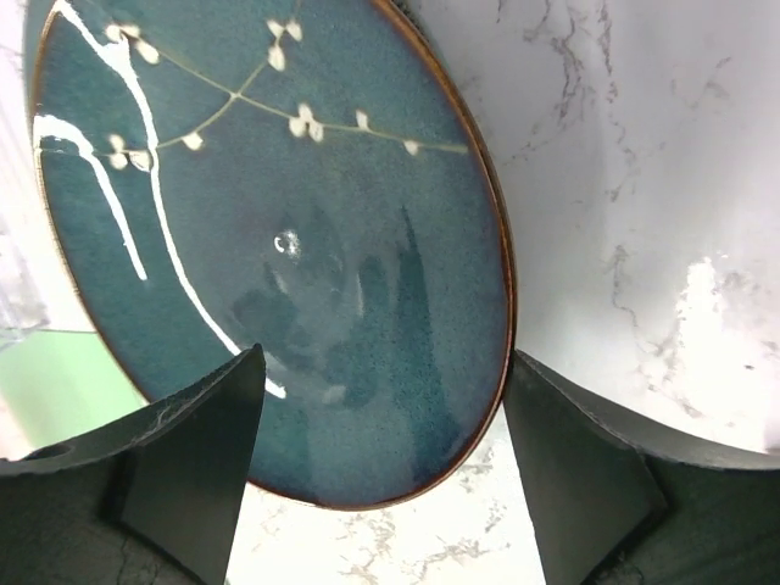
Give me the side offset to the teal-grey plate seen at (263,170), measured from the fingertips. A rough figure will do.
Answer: 4 cm left
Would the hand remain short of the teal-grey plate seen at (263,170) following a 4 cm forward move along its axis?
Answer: yes
